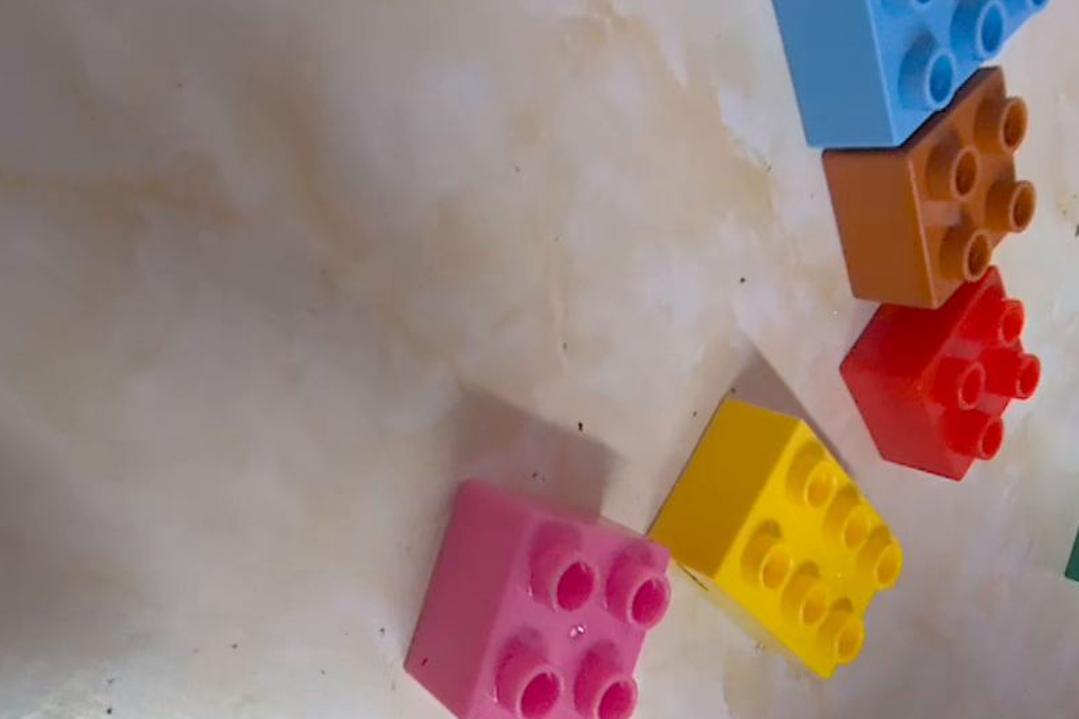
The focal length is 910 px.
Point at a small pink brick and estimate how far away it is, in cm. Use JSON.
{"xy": [551, 592], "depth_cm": 12.7}
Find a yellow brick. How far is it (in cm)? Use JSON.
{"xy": [768, 524], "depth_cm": 15.9}
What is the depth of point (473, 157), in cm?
12.9
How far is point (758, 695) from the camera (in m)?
0.203
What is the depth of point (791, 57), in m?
0.159
